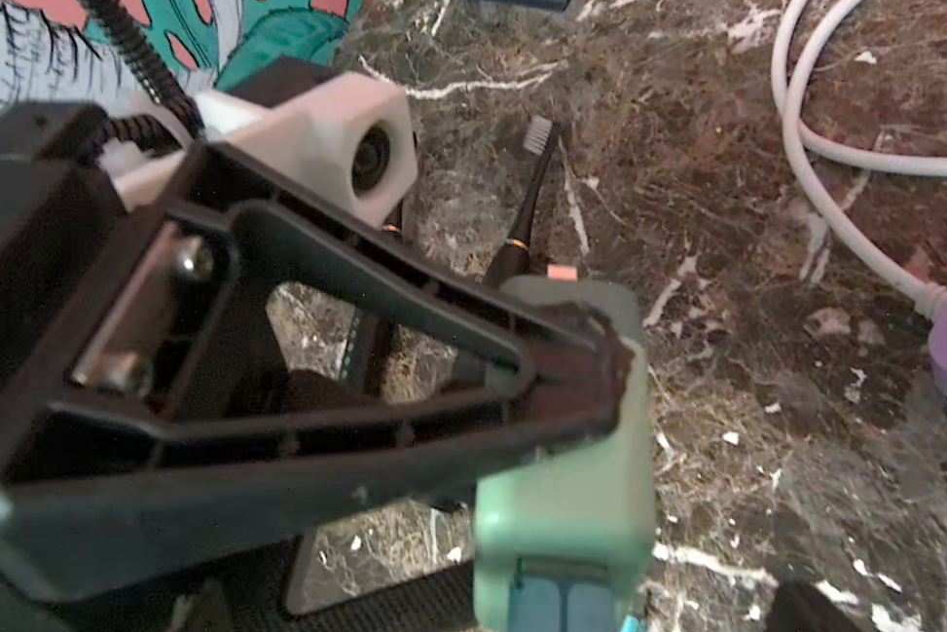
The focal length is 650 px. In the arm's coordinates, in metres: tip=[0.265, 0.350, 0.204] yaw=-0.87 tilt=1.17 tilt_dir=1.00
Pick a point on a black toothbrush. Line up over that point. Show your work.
Black toothbrush: at (530, 189)
Going straight down, the gripper lands at: (506, 616)
Gap right in the image ~ -0.086 m (measured in the arm's xy plane; from this camera angle, the point appears right of the landing spot)
Gap up in the image ~ 0.222 m
Image right, in the arm's axes = (cos(yaw), sin(yaw)) = (cos(-0.87), sin(-0.87)) = (0.645, -0.764)
Image up, in the arm's axes = (-sin(yaw), cos(yaw)) = (0.764, 0.645)
Move = gap right * image right + gap up * image up = -0.086 * (0.645, -0.764) + 0.222 * (0.764, 0.645) = (0.114, 0.209) m
Goal = tip + move = (0.265, 0.350) + (0.114, 0.209) = (0.379, 0.559) m
Length of the move = sqrt(0.114**2 + 0.209**2) = 0.238 m
Lined up to begin with (within 0.02 m)? 0.238 >= 0.02, so no
